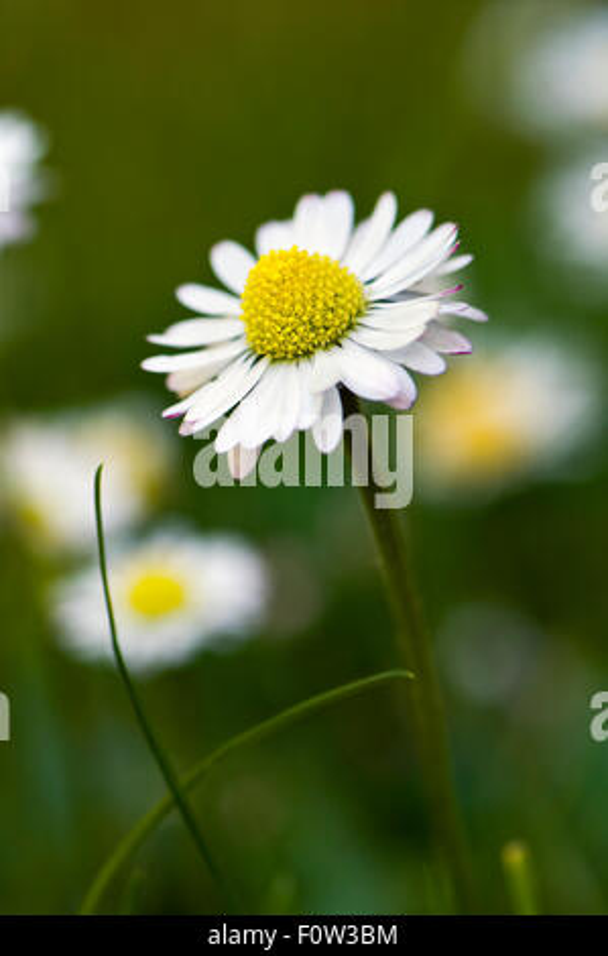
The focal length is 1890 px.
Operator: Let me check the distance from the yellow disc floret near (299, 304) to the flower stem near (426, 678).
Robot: approx. 2.5 centimeters
